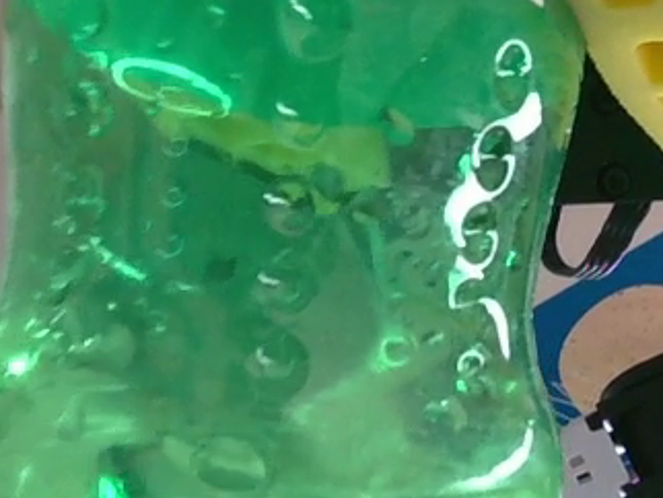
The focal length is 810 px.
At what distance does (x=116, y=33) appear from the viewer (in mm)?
67

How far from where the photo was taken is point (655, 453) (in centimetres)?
43.8

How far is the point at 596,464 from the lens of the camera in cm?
44.4

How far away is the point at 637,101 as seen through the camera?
0.091 m
